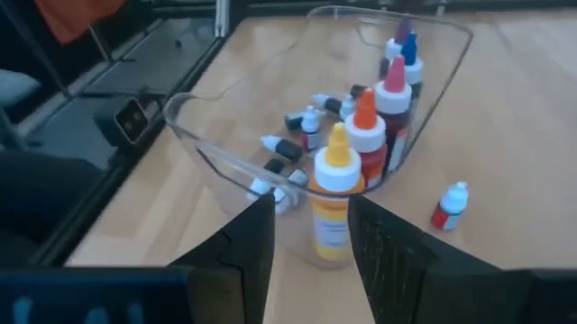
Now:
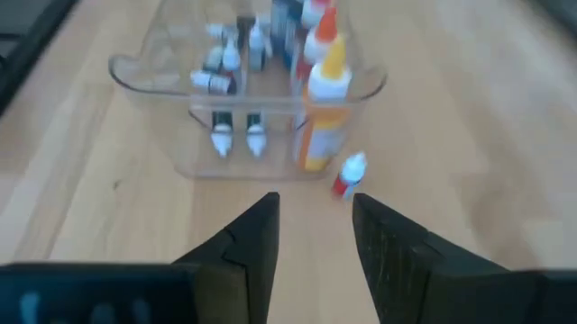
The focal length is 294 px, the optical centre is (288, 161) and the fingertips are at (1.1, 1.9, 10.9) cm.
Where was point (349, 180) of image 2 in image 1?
[451, 210]
